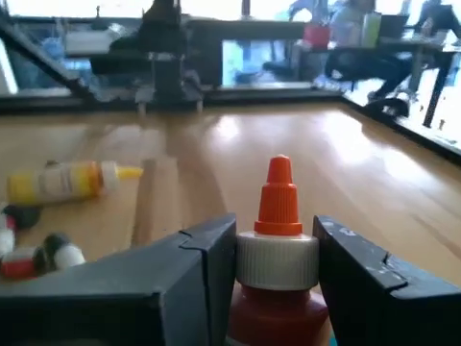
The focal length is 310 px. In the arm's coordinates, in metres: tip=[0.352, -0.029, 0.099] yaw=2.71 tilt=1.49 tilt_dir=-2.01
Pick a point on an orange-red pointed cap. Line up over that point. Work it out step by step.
Orange-red pointed cap: pixel (279, 206)
Going straight down, the gripper lands at: (279, 227)
Offset right in the image ≈ -0.001 m
Offset up in the image ≈ -0.007 m (measured in the arm's xy plane; from this camera angle, the point appears above the landing spot)
Image right, in the arm's axes = (cos(yaw), sin(yaw)) = (cos(2.71), sin(2.71)) = (-0.908, 0.418)
Image up, in the arm's axes = (-sin(yaw), cos(yaw)) = (-0.418, -0.908)
Move = offset right * image right + offset up * image up = -0.001 * (-0.908, 0.418) + (-0.007) * (-0.418, -0.908) = (0.004, 0.006) m
New position = tip + move = (0.352, -0.029) + (0.004, 0.006) = (0.356, -0.023) m
Distance to move = sqrt(0.004^2 + 0.006^2) = 0.007 m
Lined up before moving (within 0.02 m)? 0.007 < 0.02, so yes
